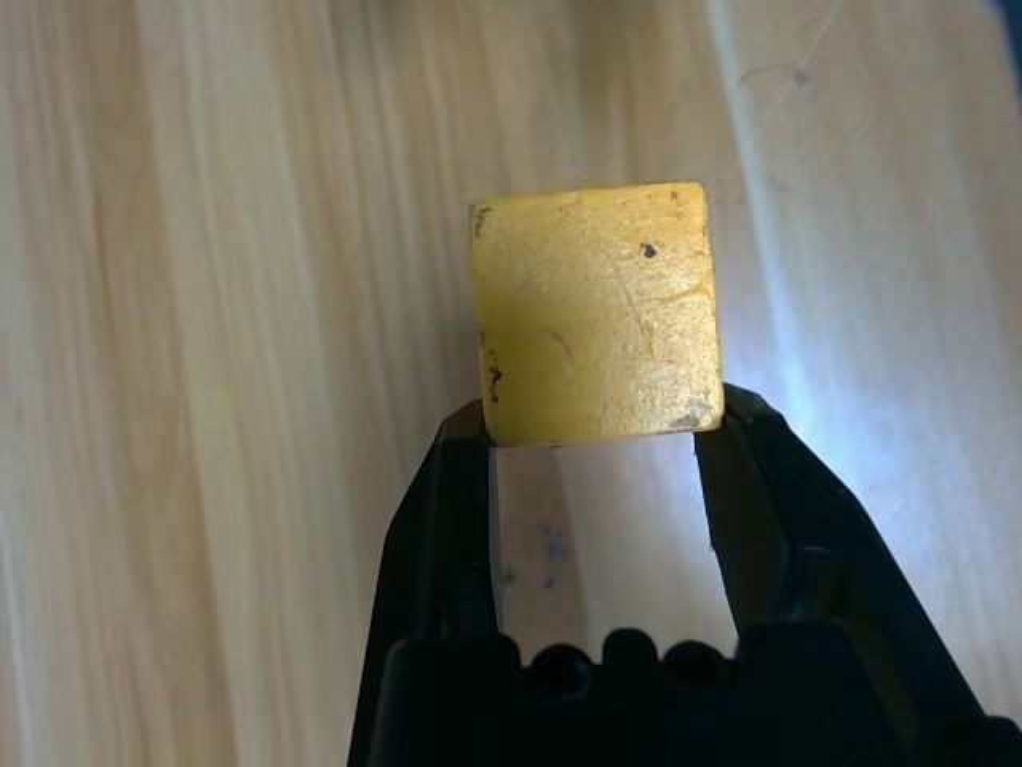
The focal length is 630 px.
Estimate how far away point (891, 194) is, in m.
0.212
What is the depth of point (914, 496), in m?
0.206
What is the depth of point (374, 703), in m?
0.067
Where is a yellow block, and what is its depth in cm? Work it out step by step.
Pixel: (594, 278)
Edges: (586, 190), (607, 438)
Apparent size = √((607 − 586)² + (438 − 190)²) = 249 px
Real size ≈ 3.9 cm
Depth = focal length × real size ÷ apparent size = 630 × 3.9 ÷ 249 = 9.9 cm
